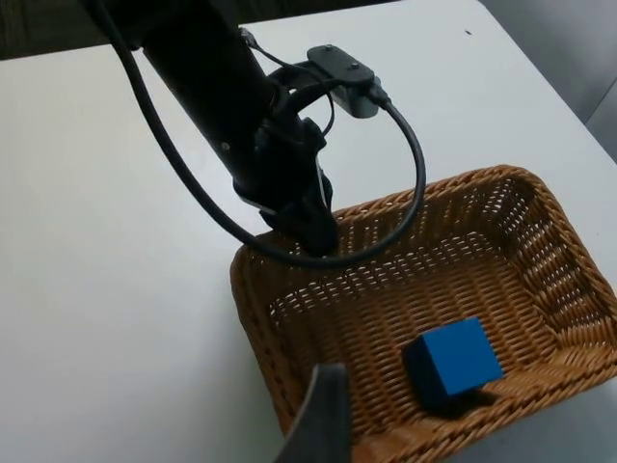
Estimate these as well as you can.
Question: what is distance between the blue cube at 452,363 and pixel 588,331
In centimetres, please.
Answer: 14

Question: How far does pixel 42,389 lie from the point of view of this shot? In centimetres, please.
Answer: 46

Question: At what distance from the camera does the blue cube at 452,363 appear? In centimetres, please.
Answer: 44

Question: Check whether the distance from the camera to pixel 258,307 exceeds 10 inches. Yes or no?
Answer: yes

